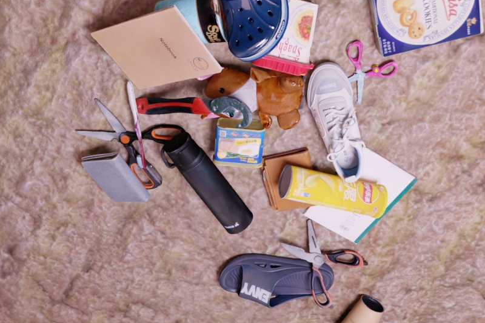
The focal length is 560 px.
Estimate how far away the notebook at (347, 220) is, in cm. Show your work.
Edges: (390, 161), (330, 230)
Physical size parallel to the image plane ~ 19.5 cm
Size in the image = sqrt((390 - 330)**2 + (230 - 161)**2) = 91 px
Depth = focal length * physical size / size in the image = 560 * 19.5 / 91 = 120.0 cm
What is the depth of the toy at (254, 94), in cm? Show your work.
Edges: (205, 86), (300, 105)
Physical size parallel to the image plane ~ 18.0 cm
Size in the image = sqrt((300 - 205)**2 + (105 - 86)**2) = 97 px
Depth = focal length * physical size / size in the image = 560 * 18.0 / 97 = 103.9 cm
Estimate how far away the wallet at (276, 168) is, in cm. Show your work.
Edges: (287, 150), (287, 210)
Physical size parallel to the image plane ~ 12.5 cm
Size in the image = 210 - 150 = 60 px
Depth = focal length * physical size / size in the image = 560 * 12.5 / 60 = 116.7 cm
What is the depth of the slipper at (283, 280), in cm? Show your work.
Edges: (220, 274), (329, 288)
Physical size parallel to the image plane ~ 25.2 cm
Size in the image = sqrt((329 - 220)**2 + (288 - 274)**2) = 110 px
Depth = focal length * physical size / size in the image = 560 * 25.2 / 110 = 128.3 cm
